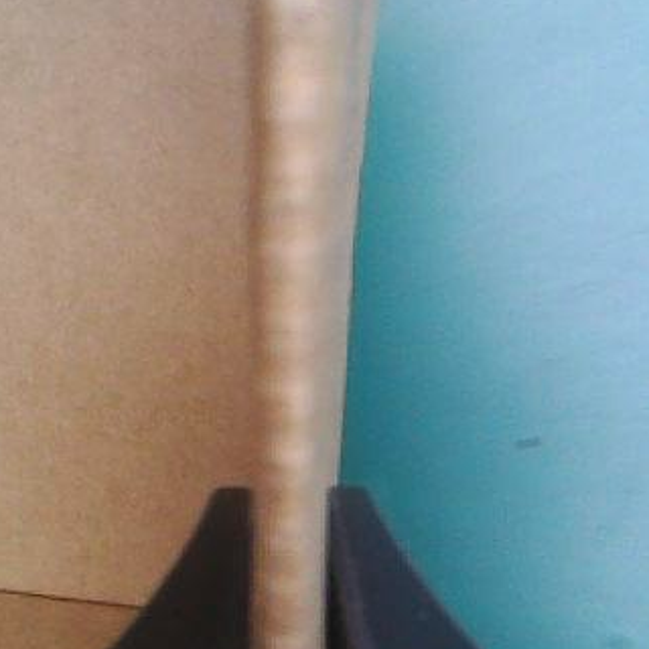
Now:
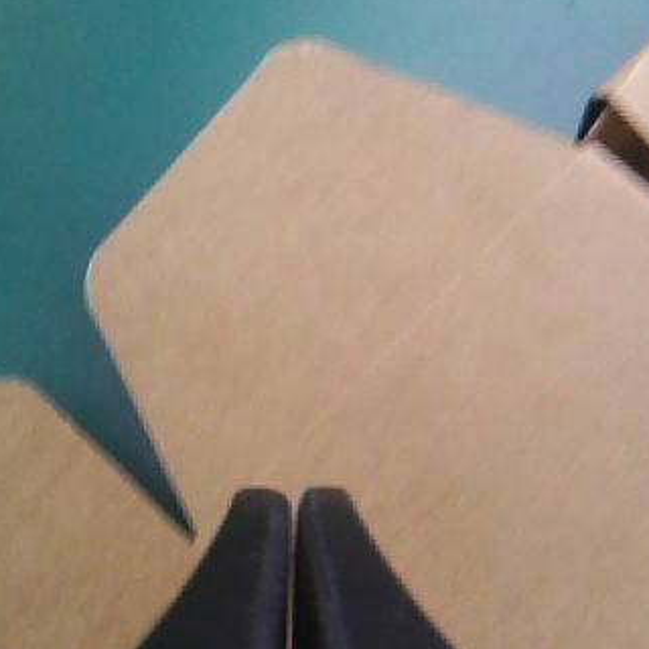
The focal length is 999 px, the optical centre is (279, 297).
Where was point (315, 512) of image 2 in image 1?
on the gripper
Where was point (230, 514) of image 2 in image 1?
on the gripper
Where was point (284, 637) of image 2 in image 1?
on the gripper
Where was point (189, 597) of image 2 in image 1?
on the gripper
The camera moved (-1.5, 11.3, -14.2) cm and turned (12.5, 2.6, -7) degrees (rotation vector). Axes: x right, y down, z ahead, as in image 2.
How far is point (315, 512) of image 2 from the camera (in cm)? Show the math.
In image 1: it moves with the camera, so can't triangulate
Depth by eye ~ 11.0 cm
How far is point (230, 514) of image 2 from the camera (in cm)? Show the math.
In image 1: it moves with the camera, so can't triangulate
Depth by eye ~ 11.0 cm
